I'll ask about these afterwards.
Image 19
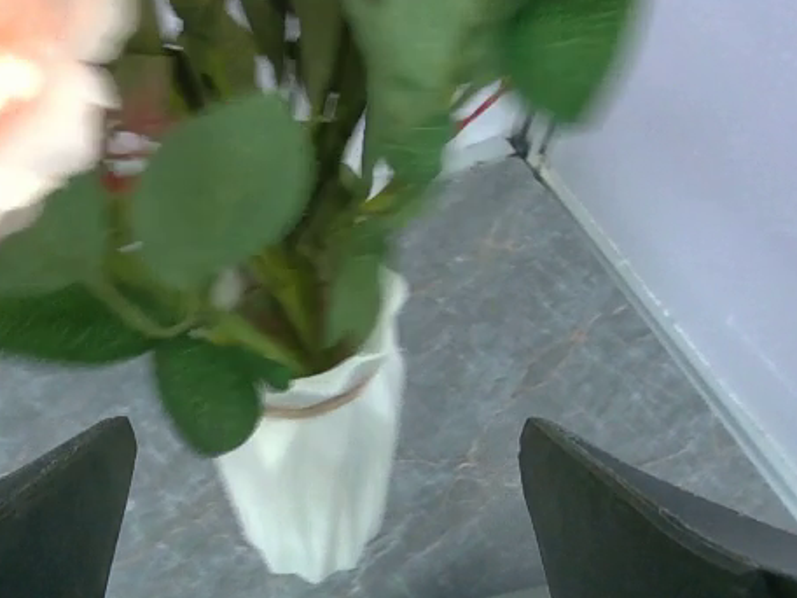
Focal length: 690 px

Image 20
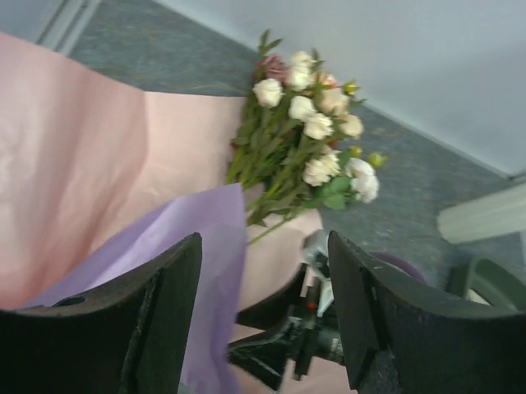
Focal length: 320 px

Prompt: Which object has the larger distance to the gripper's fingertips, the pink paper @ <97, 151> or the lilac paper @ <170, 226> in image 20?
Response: the pink paper

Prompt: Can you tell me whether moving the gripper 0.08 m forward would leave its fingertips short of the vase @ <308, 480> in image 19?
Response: no

